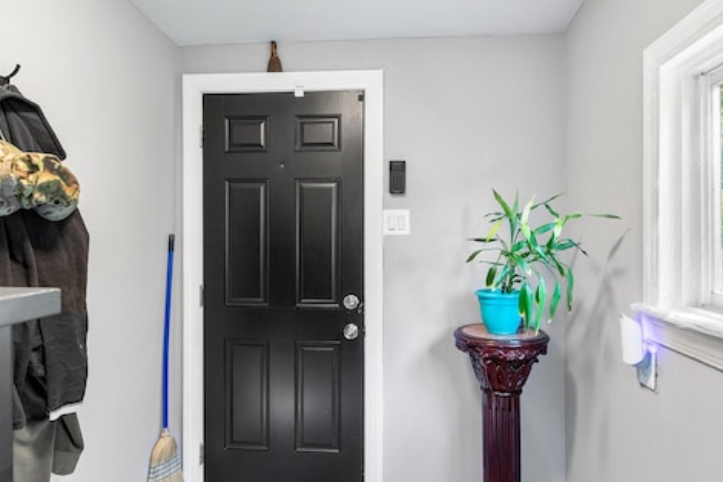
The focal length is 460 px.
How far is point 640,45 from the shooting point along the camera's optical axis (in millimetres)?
1469

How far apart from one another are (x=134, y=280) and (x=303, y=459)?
3.99ft

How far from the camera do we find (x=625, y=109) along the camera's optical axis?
159 cm

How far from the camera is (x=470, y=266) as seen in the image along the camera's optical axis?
2288 mm

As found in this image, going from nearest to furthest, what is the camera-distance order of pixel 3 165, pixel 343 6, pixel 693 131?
1. pixel 3 165
2. pixel 693 131
3. pixel 343 6

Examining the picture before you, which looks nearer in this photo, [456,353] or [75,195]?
[75,195]

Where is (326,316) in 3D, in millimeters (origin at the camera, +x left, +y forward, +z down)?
(177, 2366, 386)

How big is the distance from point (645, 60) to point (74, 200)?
67.5 inches

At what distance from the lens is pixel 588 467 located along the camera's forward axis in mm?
1928

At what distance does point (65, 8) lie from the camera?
166cm

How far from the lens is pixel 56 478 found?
1.63 metres

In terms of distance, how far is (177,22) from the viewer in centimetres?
221

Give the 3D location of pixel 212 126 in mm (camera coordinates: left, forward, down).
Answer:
(769, 2436, -593)

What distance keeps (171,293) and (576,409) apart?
78.9 inches

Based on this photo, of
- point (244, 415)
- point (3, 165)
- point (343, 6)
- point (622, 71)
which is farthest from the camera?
point (244, 415)

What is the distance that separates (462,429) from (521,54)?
1893 mm

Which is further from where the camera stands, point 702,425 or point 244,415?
point 244,415

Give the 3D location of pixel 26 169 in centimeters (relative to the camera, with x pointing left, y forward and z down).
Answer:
(78, 112, -17)

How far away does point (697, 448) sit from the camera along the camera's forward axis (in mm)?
1164

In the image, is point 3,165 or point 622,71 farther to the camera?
point 622,71

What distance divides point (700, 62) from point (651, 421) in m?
1.07

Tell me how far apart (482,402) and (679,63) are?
1.61 metres

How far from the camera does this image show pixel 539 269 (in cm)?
225
